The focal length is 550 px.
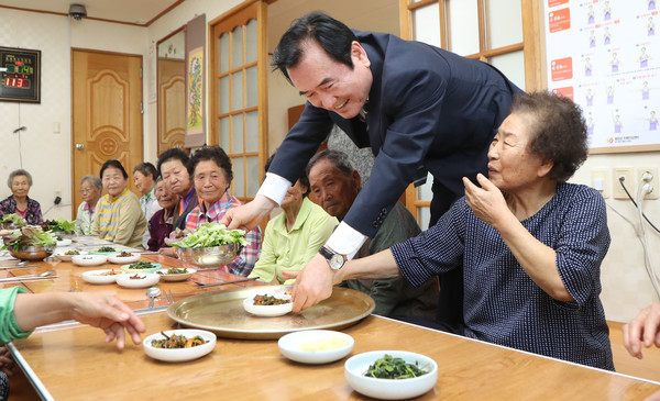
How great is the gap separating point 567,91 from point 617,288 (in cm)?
83

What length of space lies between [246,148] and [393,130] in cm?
365

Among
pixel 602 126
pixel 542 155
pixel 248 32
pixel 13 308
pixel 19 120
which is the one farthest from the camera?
pixel 19 120

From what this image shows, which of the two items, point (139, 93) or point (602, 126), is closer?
point (602, 126)

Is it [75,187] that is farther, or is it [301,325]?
[75,187]

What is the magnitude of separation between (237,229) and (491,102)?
0.88 metres

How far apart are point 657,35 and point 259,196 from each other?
1.55 metres

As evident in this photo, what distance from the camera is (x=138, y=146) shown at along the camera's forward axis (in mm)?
6852

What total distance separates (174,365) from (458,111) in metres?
1.08

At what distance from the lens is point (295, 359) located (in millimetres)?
938

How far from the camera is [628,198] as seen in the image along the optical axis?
215 centimetres

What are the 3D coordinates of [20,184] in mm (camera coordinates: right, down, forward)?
(-3051, -163, 5438)

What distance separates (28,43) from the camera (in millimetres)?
6184

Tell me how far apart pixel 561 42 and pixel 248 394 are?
211cm

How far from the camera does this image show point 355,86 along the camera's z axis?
1.49 meters

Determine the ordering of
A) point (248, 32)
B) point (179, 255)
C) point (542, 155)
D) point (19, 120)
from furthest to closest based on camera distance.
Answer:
point (19, 120) > point (248, 32) > point (179, 255) > point (542, 155)

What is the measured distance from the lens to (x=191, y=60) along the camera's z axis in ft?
18.4

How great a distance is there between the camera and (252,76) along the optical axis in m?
4.80

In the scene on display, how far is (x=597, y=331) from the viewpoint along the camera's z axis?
1285mm

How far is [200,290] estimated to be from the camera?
5.54 feet

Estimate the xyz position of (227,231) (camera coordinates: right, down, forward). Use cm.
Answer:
(-30, 9, 160)

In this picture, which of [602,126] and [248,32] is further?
[248,32]

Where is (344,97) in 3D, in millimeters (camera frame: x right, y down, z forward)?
(40, -278, 1483)
